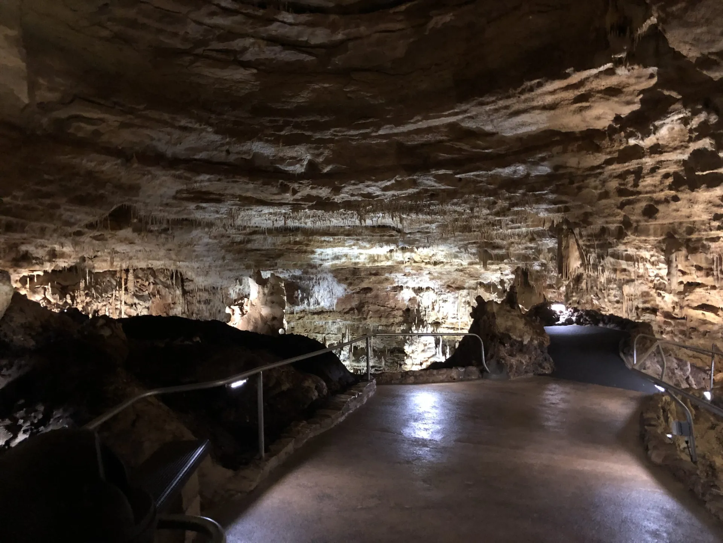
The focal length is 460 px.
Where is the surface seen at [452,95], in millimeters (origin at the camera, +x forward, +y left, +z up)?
(7477, -1465, 2842)

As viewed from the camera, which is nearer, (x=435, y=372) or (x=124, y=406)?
(x=124, y=406)

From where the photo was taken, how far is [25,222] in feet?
33.4

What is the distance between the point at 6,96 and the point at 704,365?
16653 millimetres

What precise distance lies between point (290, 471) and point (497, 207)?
8.60 metres

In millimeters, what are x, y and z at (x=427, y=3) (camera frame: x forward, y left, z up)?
(6703, -953, 3886)

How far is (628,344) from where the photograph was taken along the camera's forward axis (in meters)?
11.3

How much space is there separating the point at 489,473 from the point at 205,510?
99.7 inches

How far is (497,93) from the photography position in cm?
709

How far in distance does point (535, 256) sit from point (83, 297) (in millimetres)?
17336

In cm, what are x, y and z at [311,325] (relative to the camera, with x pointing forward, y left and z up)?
(2306, 251, -270)

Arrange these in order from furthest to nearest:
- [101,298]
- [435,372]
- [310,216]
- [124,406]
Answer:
[101,298] → [310,216] → [435,372] → [124,406]

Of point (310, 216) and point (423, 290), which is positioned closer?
point (310, 216)

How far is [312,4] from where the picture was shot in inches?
273

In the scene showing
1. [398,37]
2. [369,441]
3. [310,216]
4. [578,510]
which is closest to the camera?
[578,510]

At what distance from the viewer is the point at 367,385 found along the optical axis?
740 centimetres

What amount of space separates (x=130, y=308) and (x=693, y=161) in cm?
2065

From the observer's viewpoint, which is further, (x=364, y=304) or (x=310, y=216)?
(x=364, y=304)

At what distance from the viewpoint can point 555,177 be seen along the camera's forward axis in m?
9.25

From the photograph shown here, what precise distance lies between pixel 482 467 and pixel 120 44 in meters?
7.46

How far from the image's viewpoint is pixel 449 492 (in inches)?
154

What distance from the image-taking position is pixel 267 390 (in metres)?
6.24

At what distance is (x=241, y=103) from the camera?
7.99 metres
